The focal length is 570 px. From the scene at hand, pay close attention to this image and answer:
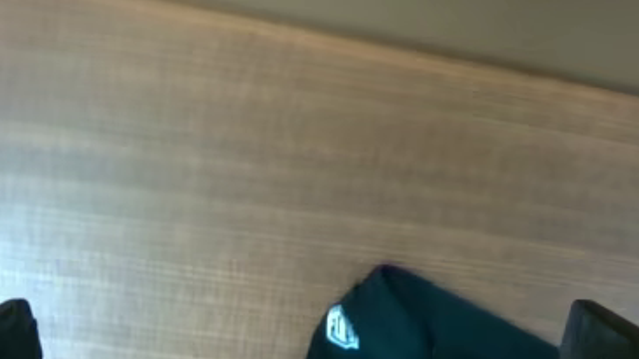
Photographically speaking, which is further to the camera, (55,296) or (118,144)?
(118,144)

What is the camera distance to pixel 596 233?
30.7cm

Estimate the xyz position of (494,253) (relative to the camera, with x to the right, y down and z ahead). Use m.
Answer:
(0.089, 0.037, 0.297)

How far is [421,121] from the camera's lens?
31.5 centimetres

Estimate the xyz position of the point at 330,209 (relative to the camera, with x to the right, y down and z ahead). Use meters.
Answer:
(0.005, 0.015, 0.294)

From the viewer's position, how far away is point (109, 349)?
26.3 cm

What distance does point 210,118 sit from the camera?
0.989 feet

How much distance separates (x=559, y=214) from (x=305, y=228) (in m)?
0.136

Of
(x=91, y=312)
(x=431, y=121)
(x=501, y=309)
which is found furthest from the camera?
(x=431, y=121)

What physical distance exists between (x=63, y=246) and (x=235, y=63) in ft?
0.424

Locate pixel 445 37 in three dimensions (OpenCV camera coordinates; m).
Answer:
(0.070, -0.080, 0.314)

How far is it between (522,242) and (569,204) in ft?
0.120

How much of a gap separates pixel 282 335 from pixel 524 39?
19.9 centimetres

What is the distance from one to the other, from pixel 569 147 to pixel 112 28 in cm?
26.6

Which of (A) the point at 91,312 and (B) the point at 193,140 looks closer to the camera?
(A) the point at 91,312

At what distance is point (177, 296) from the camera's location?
0.273 m

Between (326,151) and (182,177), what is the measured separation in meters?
0.076

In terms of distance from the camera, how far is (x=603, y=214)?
12.23 inches

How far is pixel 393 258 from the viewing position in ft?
0.952

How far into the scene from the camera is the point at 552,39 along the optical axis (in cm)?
30.1

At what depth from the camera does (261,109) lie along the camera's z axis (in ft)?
1.006

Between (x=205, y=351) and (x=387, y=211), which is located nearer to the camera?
(x=205, y=351)

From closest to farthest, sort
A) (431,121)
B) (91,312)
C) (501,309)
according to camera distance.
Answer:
(91,312)
(501,309)
(431,121)
